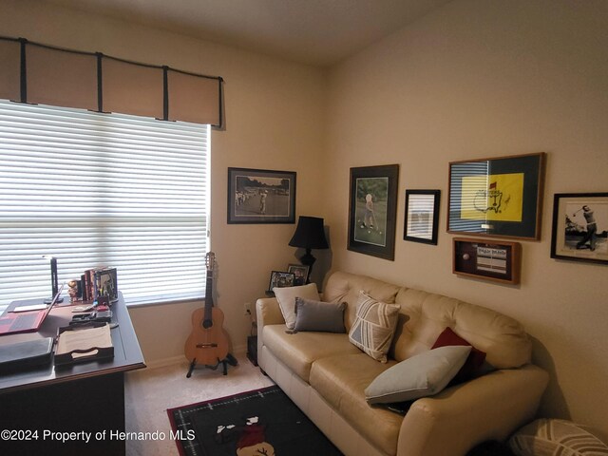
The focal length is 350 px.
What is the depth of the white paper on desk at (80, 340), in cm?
174.7
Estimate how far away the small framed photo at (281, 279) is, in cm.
353.9
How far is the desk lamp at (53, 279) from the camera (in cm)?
250.8
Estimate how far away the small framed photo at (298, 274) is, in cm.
362.4
